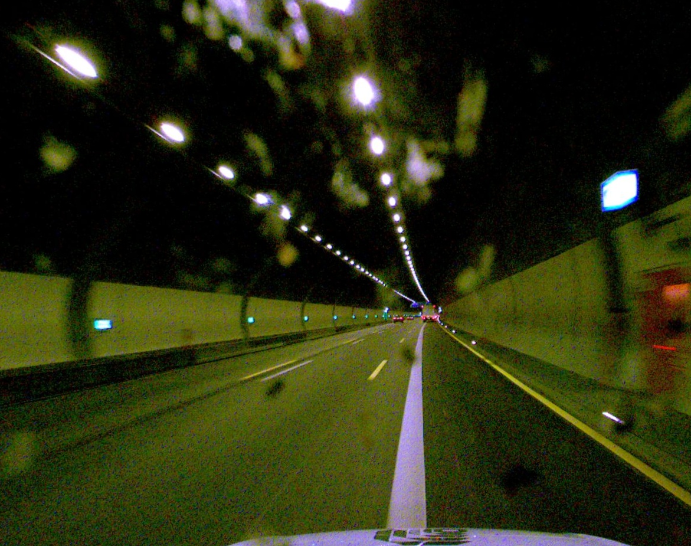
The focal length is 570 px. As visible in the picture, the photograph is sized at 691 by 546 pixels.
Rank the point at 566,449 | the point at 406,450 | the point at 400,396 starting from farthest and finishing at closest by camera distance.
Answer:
the point at 400,396 > the point at 406,450 > the point at 566,449

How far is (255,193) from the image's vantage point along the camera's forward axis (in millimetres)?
28616

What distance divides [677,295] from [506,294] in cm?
1743

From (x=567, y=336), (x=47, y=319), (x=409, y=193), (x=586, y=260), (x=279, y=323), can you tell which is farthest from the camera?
(x=279, y=323)

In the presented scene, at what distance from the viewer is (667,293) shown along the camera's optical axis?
8.43 m

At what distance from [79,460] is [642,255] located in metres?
8.84

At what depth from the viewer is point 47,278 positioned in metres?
20.9

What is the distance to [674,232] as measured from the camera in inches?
317

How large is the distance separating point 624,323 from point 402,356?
37.1 ft

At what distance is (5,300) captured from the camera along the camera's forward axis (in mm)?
19102

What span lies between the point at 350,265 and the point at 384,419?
2246 inches

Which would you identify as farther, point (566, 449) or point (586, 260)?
point (586, 260)

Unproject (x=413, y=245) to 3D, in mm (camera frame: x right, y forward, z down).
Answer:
(6103, 48555, -2218)

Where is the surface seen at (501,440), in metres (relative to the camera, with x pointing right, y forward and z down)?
(1.89, 6.55, 1.97)

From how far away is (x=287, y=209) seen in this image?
33568 millimetres

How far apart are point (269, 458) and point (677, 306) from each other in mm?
6524

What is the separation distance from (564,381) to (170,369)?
11.5 m

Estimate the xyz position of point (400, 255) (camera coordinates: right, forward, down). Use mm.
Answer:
(6266, 61867, -1835)

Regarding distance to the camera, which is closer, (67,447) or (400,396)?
(67,447)

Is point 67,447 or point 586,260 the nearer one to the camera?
point 67,447

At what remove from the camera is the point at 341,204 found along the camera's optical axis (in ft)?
114

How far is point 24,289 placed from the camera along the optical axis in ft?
65.3

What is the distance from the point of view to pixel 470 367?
51.9ft
